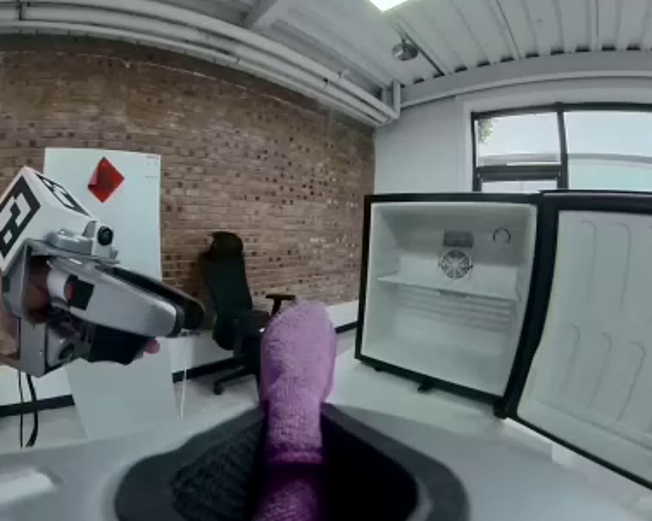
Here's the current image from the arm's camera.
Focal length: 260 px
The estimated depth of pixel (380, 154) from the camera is two hundred ninety-eight centimetres.
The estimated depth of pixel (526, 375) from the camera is thirty-nine centimetres.
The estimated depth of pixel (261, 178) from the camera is two hundred three centimetres.
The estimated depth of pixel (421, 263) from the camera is seventy-seven centimetres.
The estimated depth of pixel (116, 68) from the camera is one hundred sixteen centimetres.
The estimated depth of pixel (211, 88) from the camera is one hundred sixty-four centimetres.
